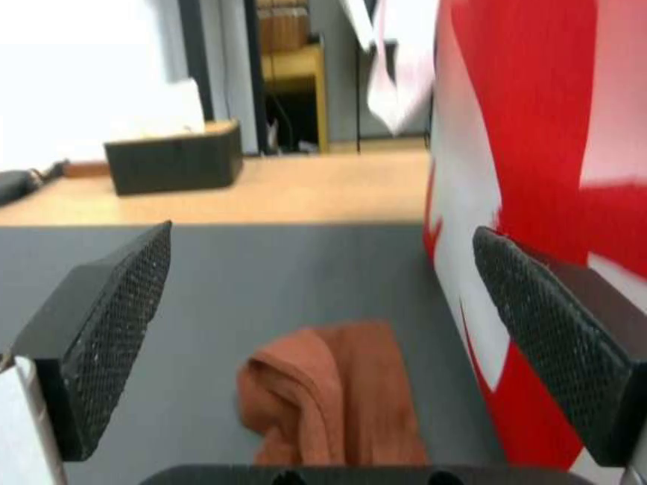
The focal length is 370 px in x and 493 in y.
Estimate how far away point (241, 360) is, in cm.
33.9
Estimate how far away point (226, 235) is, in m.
0.530
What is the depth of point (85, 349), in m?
0.071
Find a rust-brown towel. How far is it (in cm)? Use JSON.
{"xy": [325, 392], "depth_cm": 22.6}
